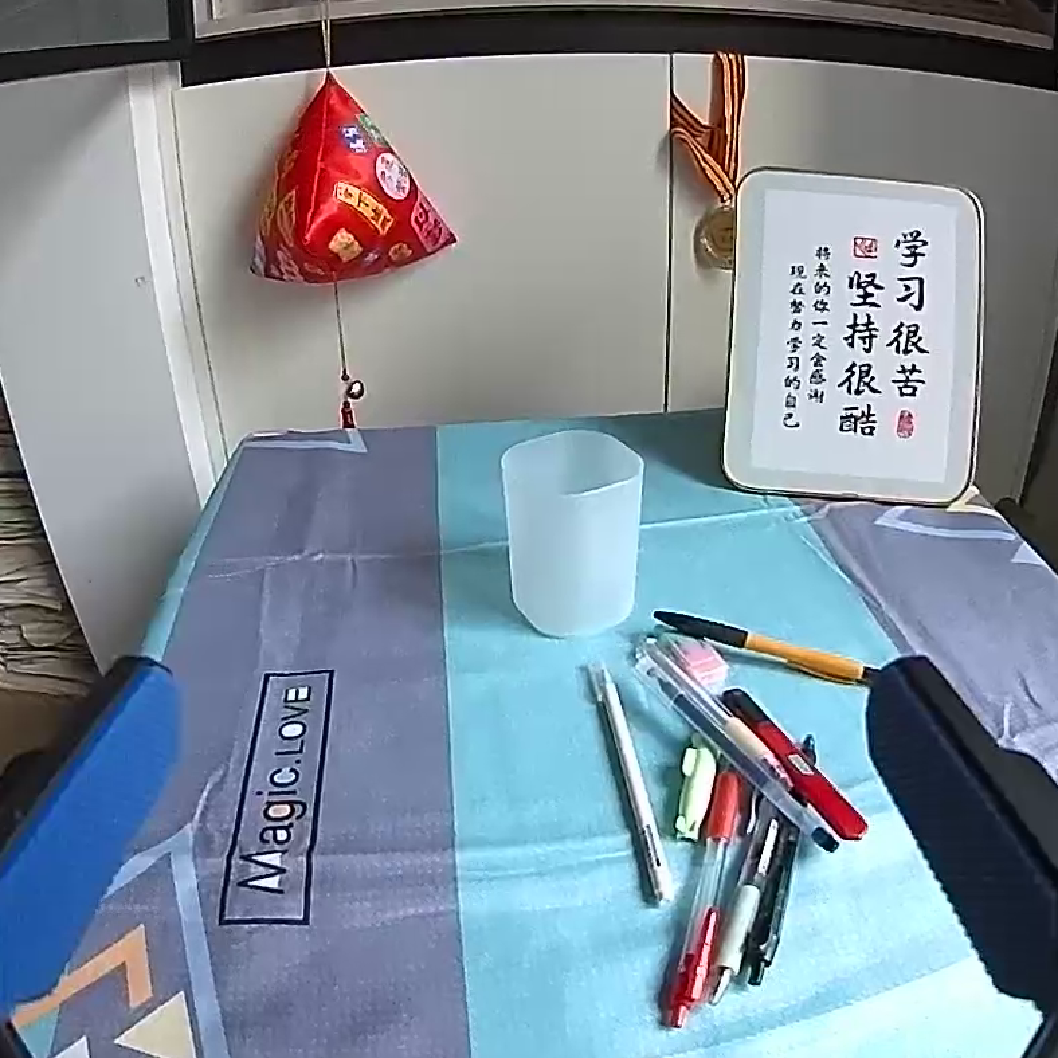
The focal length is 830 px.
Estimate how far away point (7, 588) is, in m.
1.021
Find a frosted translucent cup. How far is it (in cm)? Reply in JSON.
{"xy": [587, 517], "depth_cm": 42.0}
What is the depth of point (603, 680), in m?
0.417
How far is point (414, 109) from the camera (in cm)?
78.3
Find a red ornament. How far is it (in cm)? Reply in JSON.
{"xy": [348, 208], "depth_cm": 69.0}
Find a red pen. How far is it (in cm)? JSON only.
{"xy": [811, 784], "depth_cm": 32.5}
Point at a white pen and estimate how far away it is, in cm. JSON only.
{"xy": [602, 681], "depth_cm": 41.7}
